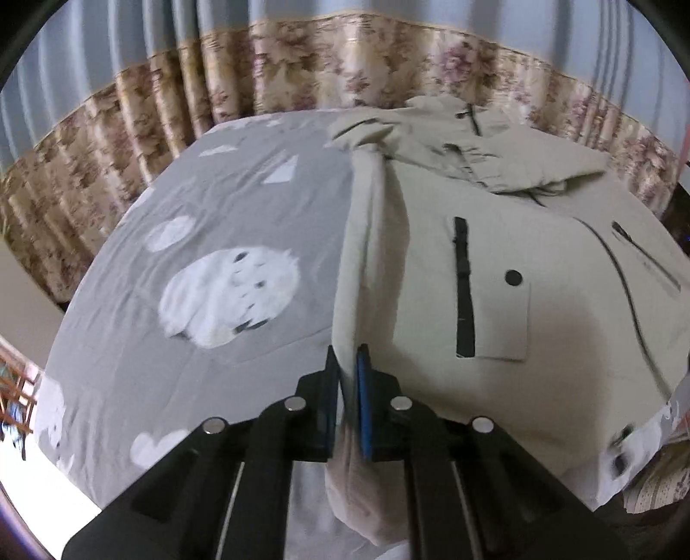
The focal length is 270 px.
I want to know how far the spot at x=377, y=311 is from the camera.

6.3 inches.

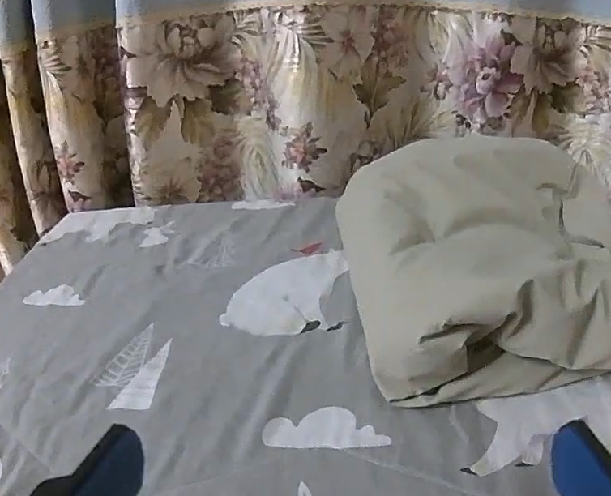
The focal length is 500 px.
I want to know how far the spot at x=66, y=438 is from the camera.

12.0 inches.

